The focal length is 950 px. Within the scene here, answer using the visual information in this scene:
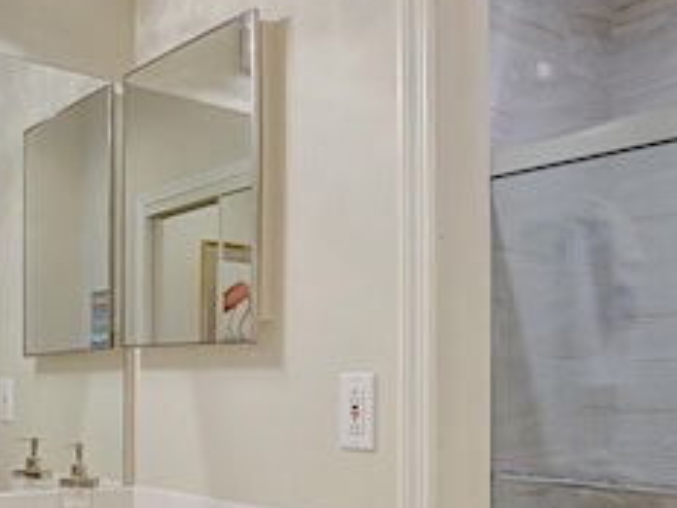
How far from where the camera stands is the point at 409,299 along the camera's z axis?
1386 mm

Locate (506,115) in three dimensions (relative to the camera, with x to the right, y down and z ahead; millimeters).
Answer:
(471, -395, 3021)

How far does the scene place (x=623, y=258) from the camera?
3062mm

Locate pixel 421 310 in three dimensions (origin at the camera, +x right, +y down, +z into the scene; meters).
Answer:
(0.11, 0.08, 1.37)

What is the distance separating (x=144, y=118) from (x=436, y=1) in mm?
681

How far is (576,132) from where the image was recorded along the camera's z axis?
3055 mm

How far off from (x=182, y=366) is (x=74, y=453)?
11.7 inches

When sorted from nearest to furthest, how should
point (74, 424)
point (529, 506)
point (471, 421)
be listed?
point (471, 421)
point (74, 424)
point (529, 506)

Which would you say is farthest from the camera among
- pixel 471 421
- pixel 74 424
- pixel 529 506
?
pixel 529 506

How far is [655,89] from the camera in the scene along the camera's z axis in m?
3.28

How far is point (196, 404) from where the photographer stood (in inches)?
68.3

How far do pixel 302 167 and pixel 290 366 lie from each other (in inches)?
12.9

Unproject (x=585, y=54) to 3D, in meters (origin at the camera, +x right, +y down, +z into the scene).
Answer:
(0.74, -0.61, 3.28)

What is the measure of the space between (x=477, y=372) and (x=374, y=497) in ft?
0.77

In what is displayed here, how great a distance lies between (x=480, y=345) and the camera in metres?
1.42

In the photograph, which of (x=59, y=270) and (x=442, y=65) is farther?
(x=59, y=270)

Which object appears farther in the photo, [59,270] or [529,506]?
[529,506]

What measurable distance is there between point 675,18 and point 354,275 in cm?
214

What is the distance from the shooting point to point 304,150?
1.60 m

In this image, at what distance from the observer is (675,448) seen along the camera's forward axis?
2966 mm

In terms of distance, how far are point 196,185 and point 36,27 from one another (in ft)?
1.53

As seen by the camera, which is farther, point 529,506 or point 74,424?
point 529,506

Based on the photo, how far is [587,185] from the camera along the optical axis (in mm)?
3015
